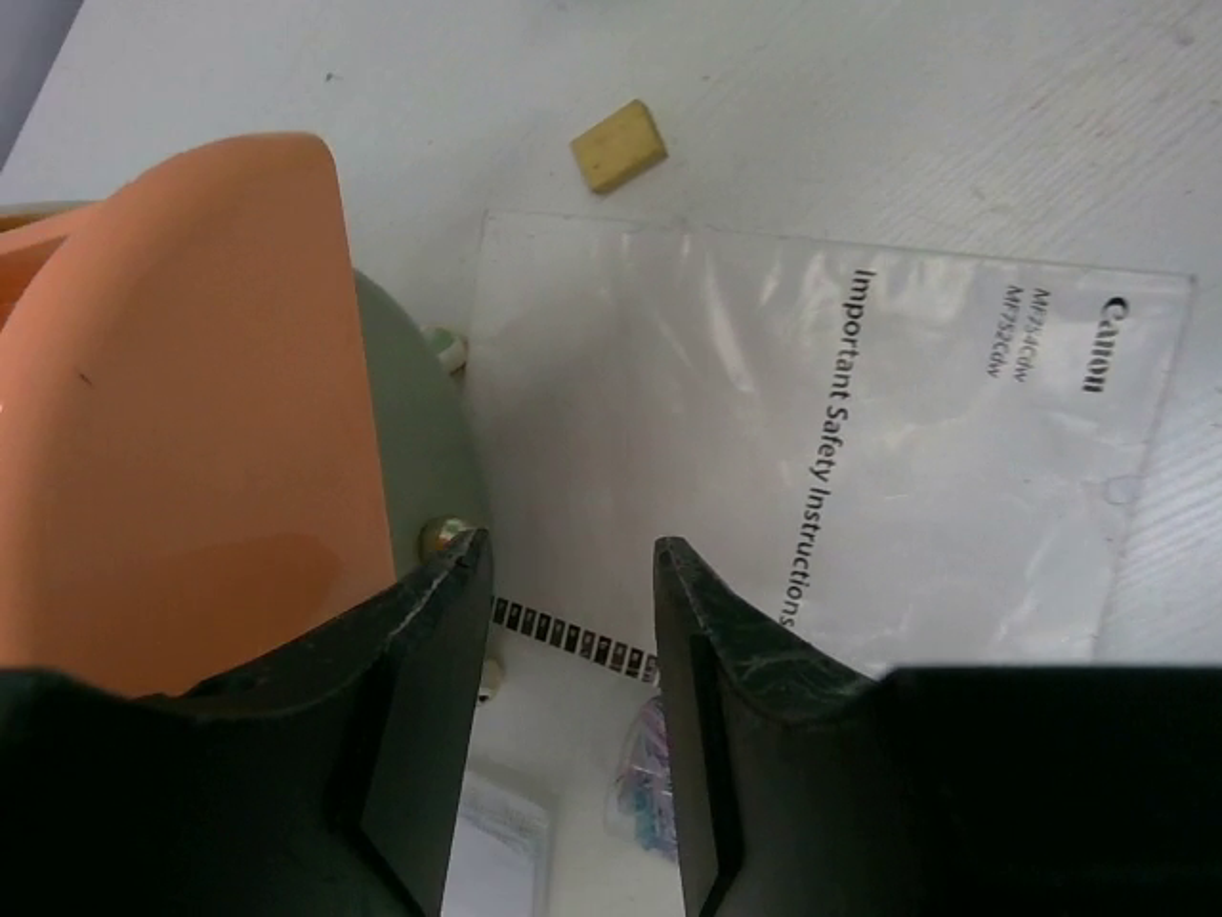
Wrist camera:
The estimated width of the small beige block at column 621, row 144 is 0.9 inches.
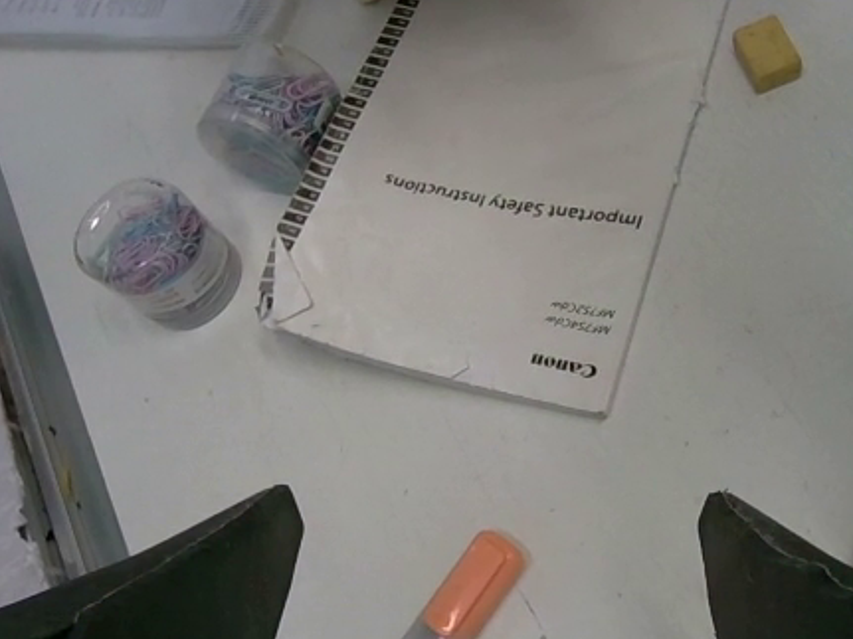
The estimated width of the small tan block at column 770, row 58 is 0.9 inches.
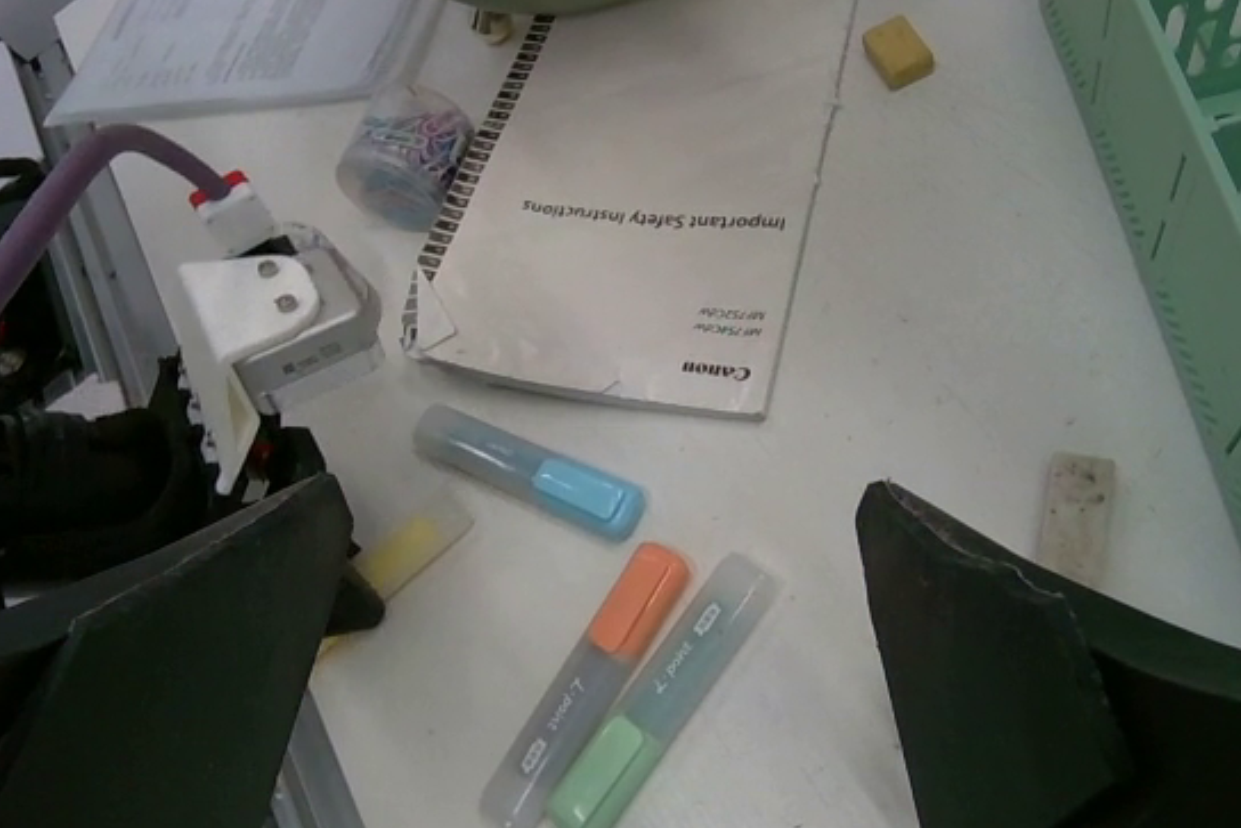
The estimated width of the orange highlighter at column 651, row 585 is 0.9 inches.
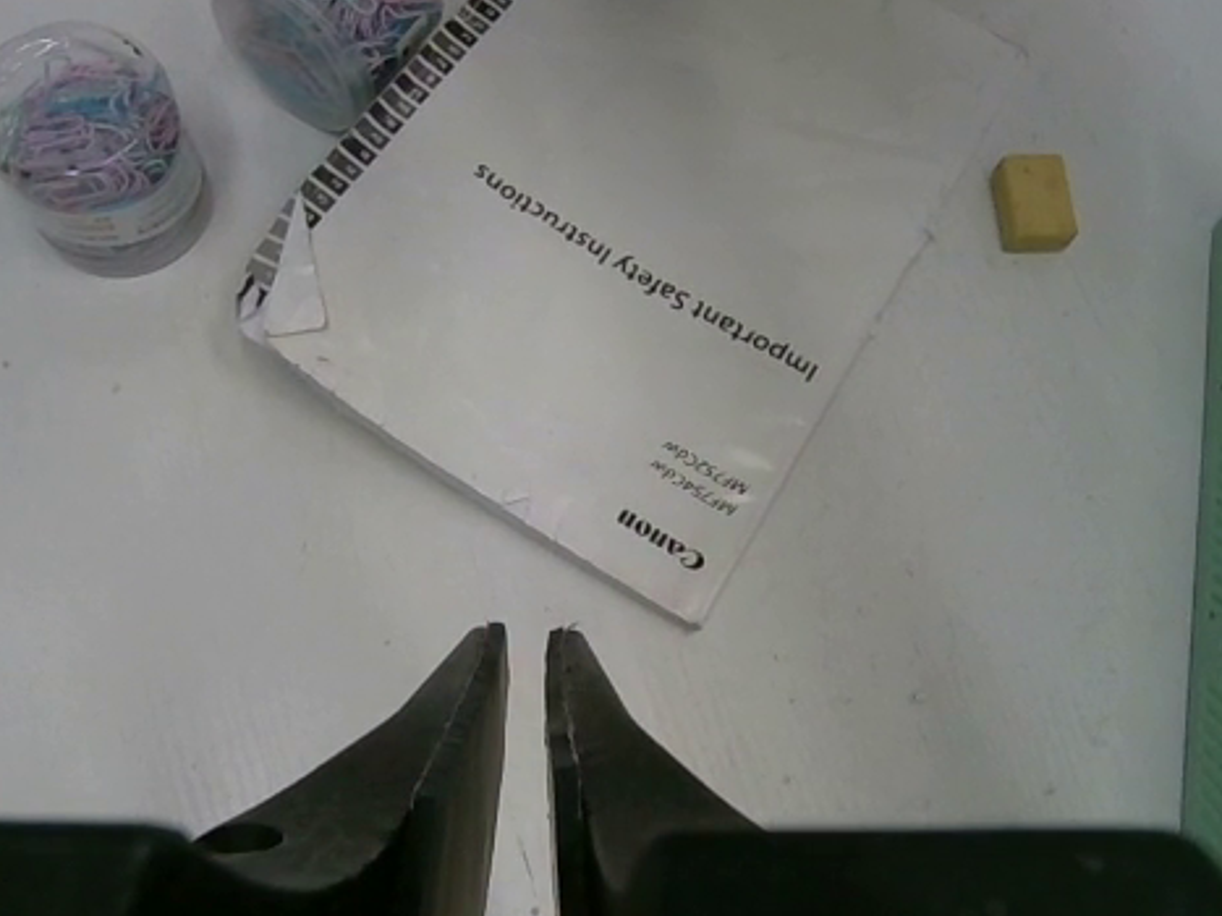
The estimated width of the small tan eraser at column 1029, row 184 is 1.0 inches.
